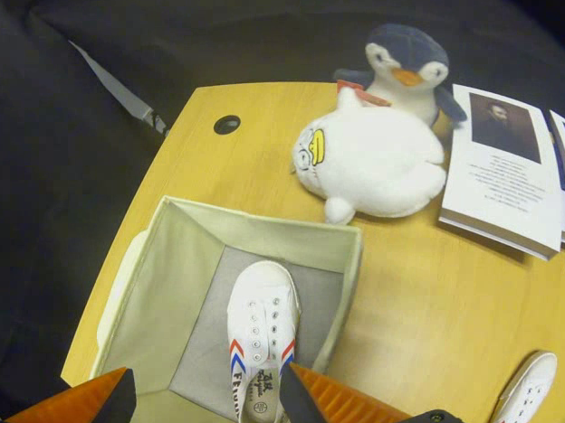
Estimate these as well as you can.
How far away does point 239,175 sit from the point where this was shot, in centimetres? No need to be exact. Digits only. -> 50
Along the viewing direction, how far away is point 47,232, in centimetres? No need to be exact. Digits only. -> 67
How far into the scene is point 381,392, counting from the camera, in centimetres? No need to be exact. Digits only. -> 28
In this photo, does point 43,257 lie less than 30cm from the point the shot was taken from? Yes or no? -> No
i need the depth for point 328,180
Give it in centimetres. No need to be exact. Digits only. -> 36
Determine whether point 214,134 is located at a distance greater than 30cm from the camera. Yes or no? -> Yes
